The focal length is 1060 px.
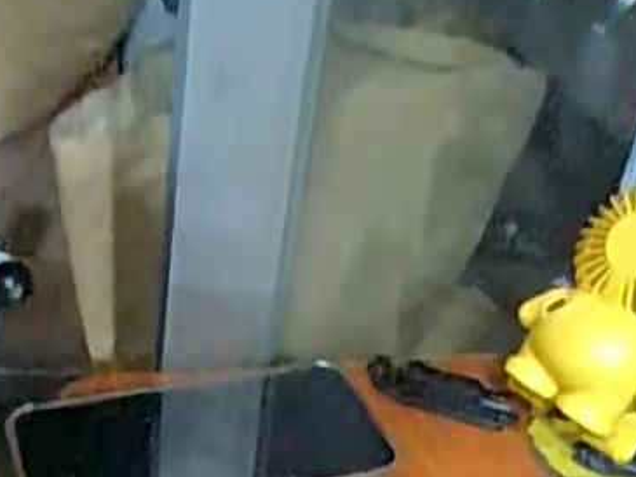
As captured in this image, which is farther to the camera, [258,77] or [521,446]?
[258,77]

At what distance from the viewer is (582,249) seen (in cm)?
47.6

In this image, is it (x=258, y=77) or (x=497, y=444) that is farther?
(x=258, y=77)

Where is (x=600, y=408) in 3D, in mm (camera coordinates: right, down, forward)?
(115, 70, 450)

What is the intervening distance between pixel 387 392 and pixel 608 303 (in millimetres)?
135

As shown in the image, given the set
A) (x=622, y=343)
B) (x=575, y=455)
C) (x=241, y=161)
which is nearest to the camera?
(x=622, y=343)

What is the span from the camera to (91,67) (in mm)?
1890

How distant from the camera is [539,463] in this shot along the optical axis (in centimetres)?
52.5

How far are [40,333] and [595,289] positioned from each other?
0.936m

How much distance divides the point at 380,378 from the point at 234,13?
0.979 ft

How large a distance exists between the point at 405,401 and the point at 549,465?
2.97 inches

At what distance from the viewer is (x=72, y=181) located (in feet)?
2.250

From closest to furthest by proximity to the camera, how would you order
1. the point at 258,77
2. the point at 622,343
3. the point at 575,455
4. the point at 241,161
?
1. the point at 622,343
2. the point at 575,455
3. the point at 258,77
4. the point at 241,161

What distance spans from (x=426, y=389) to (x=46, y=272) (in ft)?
4.645

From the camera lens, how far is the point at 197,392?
0.516 metres

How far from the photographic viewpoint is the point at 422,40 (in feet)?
2.816

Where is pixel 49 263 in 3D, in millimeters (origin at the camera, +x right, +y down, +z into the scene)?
(-476, 44, 1856)

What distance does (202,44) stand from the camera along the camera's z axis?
2.623ft

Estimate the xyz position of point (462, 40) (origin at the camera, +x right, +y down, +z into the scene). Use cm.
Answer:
(11.3, -15.5, 85.6)

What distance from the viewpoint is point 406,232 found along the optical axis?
81.1cm

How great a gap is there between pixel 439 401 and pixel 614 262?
13.2 centimetres

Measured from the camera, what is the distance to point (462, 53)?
34.43 inches

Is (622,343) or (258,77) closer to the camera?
(622,343)
